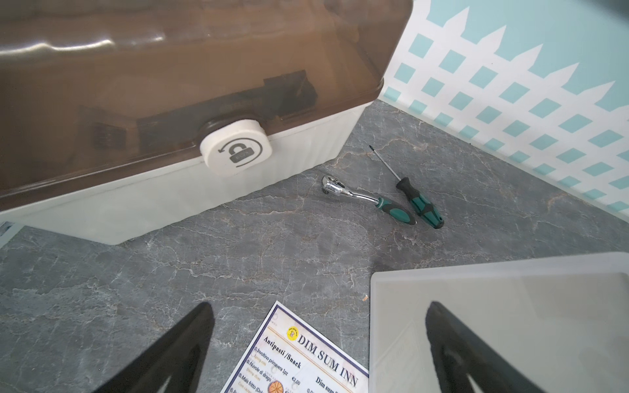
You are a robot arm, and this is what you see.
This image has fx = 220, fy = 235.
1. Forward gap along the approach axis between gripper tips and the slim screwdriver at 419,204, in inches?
8.9 inches
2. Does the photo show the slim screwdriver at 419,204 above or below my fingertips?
above
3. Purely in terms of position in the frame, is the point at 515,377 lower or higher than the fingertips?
lower
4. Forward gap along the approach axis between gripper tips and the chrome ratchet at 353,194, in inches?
8.7 inches
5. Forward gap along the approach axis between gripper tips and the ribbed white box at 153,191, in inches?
3.9 inches
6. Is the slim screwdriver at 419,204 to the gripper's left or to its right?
right
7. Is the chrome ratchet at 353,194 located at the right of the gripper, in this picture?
yes
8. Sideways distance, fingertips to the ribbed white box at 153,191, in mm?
left by 136 millimetres
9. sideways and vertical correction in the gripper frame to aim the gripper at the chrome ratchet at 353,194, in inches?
right by 2.1 inches; down by 2.4 inches
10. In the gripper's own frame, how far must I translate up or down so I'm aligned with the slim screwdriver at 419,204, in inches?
down by 3.1 inches
